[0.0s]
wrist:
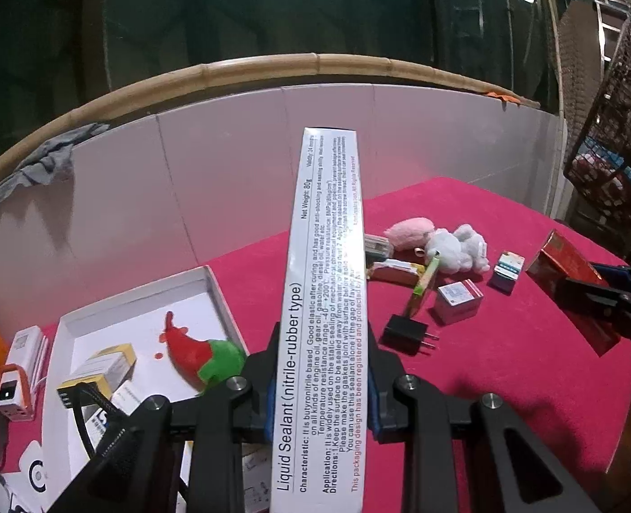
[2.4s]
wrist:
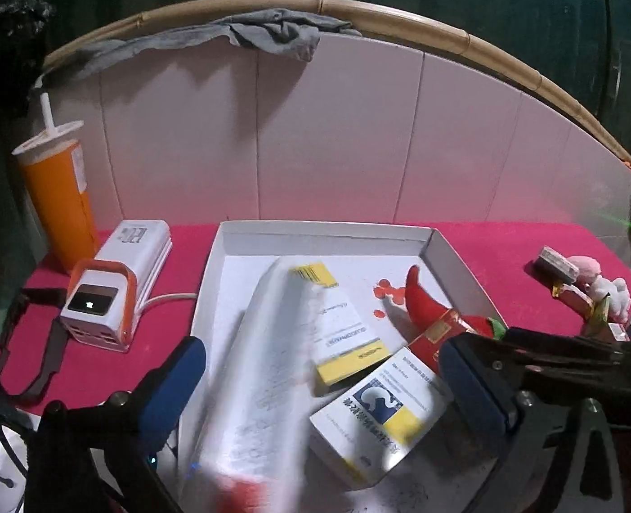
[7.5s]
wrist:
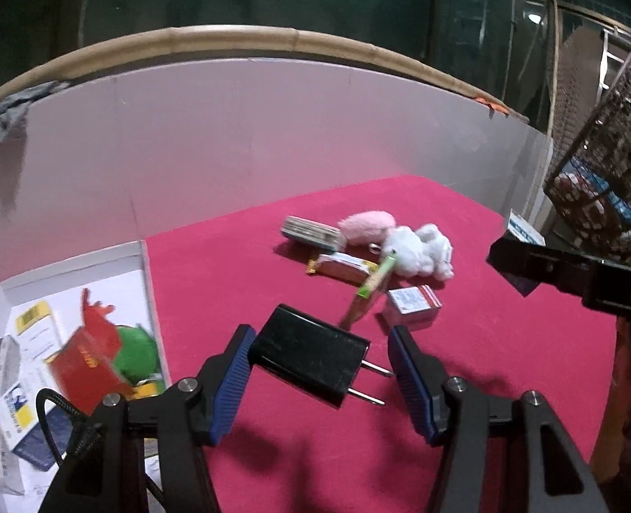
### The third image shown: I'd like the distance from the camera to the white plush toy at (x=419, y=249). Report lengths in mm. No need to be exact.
~314 millimeters

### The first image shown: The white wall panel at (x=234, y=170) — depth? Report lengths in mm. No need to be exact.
~404 millimeters

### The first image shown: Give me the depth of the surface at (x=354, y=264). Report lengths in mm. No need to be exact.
~99 millimeters

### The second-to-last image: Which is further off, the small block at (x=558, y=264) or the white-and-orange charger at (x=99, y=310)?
The small block

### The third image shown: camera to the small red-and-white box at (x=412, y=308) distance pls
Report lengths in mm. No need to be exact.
~251 millimeters

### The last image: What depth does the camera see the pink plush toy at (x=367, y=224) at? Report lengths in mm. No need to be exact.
~348 millimeters

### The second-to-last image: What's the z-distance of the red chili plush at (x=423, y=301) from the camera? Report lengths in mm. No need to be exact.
~224 millimeters

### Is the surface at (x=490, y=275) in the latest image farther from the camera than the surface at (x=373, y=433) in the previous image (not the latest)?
Yes

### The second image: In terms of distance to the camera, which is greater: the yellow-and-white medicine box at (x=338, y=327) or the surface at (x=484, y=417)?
The yellow-and-white medicine box at (x=338, y=327)

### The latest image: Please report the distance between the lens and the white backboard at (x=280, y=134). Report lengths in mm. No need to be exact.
~420 millimeters

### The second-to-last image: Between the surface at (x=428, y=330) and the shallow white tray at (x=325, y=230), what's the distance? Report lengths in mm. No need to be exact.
~159 millimeters

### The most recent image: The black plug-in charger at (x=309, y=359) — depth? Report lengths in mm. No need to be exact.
~99 millimeters

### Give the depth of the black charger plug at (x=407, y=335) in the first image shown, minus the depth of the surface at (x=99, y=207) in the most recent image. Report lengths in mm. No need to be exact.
-42 millimeters

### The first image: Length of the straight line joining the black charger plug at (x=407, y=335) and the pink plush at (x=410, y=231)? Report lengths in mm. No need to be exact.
~168 millimeters

